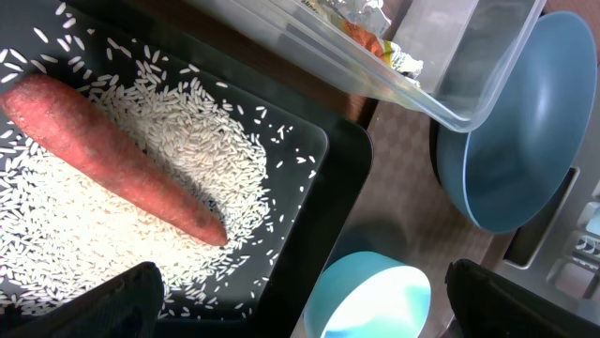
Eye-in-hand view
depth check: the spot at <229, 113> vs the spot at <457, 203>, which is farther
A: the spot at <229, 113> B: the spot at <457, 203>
B
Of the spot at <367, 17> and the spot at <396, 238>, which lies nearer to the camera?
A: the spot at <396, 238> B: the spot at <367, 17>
B
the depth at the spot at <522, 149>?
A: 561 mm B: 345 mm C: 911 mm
B
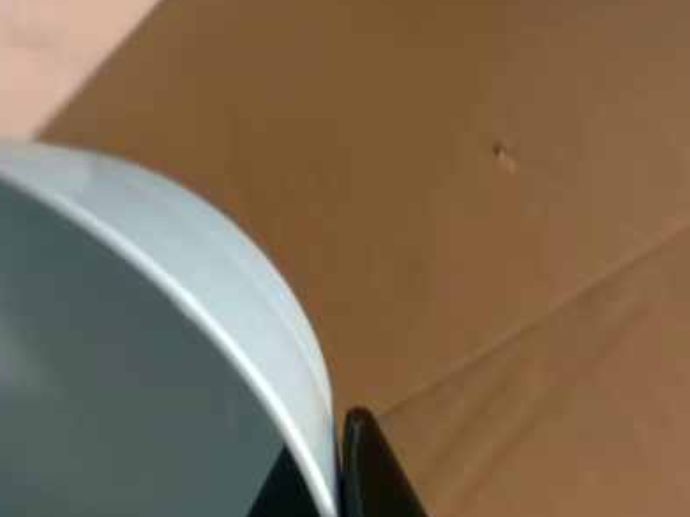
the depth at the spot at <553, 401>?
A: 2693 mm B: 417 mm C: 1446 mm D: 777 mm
B
